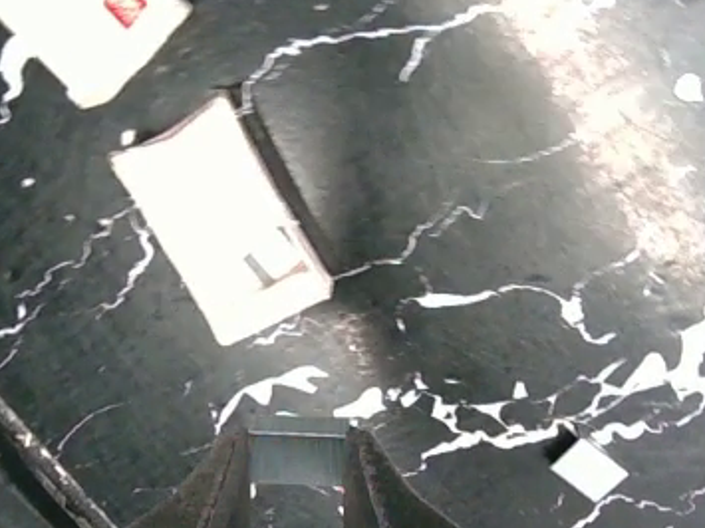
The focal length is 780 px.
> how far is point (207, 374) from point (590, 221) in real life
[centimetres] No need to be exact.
It's about 11 centimeters.
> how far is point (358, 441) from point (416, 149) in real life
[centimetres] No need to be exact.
It's about 8 centimeters.
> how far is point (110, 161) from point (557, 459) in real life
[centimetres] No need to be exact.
It's about 14 centimeters.
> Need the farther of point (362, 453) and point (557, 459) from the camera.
Farther: point (557, 459)
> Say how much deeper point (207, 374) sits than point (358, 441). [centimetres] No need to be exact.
The gap is 8 centimeters.
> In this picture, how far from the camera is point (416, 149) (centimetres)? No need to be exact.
19 centimeters or so.
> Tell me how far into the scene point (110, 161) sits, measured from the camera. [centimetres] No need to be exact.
I'd estimate 20 centimeters.
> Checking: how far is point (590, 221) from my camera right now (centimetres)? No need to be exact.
Around 20 centimeters.
